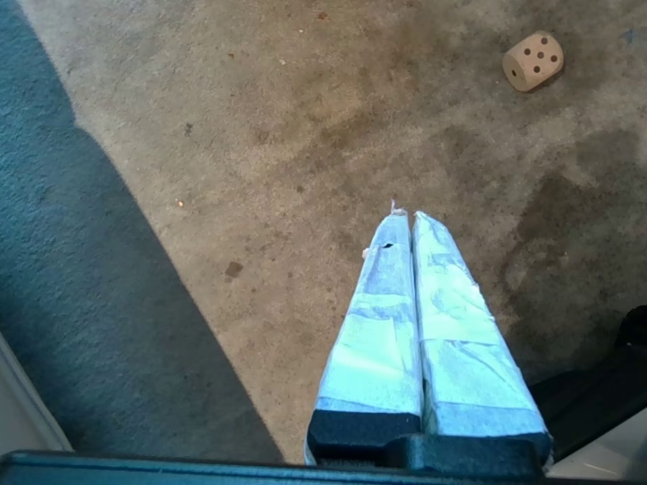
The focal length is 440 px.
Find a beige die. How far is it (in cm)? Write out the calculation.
Location: (533, 61)
Edge pixels: (520, 42), (545, 79)
Size in pixels = √((545 − 520)² + (79 − 42)²) = 45 px
Actual size ≈ 5.0 cm
Distance = focal length × actual size / size in pixels = 440 × 5.0 / 45 = 48.9 cm
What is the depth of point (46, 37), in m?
0.547
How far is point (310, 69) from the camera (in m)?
0.542
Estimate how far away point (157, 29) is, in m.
0.541
